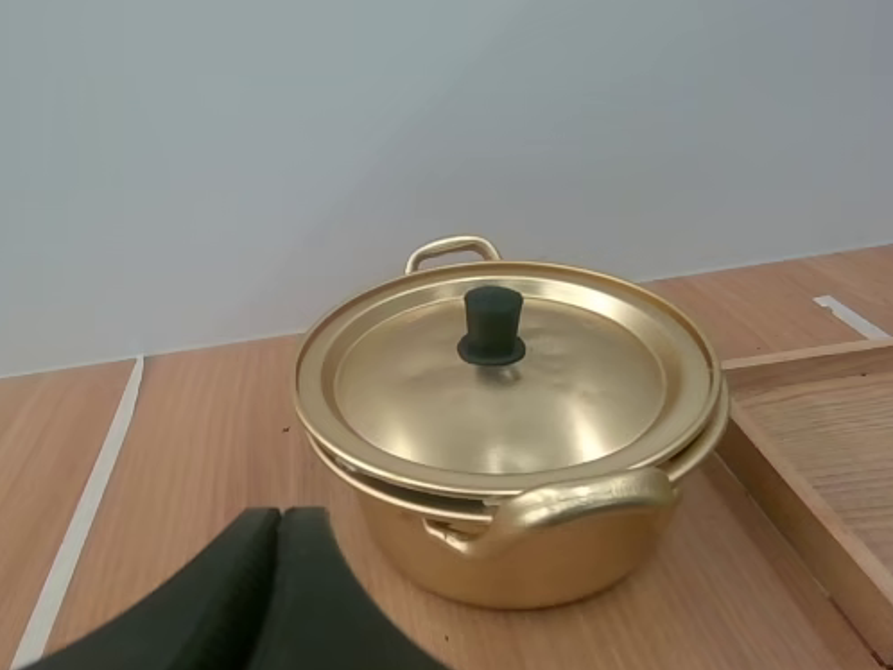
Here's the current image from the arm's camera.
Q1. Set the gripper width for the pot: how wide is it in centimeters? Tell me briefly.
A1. Something like 16.3 cm.

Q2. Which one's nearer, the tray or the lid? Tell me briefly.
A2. the lid

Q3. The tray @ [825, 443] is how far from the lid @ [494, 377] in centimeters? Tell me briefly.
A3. Just about 16.9 cm.

